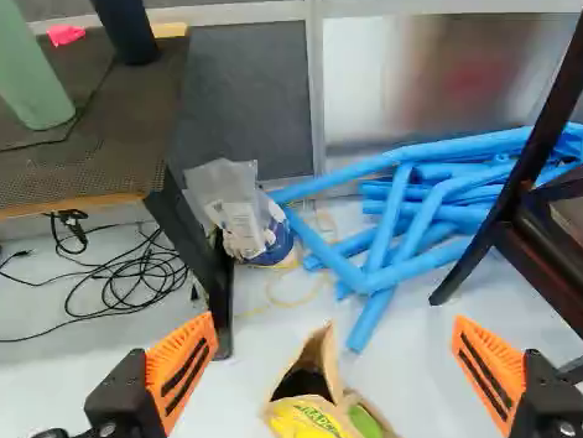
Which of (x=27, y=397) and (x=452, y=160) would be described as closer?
(x=27, y=397)

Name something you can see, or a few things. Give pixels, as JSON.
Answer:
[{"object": "clear bag", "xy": [238, 206]}]

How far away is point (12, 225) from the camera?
120.4 cm

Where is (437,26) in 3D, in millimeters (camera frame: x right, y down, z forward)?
(424, -554, 881)

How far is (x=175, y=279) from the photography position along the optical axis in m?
1.061

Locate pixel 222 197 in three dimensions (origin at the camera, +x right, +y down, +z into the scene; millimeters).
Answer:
(-198, -59, 923)

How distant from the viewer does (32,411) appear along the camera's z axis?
0.799 meters

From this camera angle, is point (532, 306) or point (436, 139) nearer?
point (532, 306)

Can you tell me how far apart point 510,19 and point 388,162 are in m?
0.537

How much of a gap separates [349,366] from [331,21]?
3.106 ft

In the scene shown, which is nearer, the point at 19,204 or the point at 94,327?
the point at 19,204

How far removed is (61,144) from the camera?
46.1 centimetres

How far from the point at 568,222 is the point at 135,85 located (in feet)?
2.622

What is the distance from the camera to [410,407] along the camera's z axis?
69.2cm

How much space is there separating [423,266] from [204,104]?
0.806 metres

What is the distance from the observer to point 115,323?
3.154ft

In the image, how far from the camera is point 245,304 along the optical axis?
962 millimetres

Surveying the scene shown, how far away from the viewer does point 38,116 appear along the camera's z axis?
0.466 meters
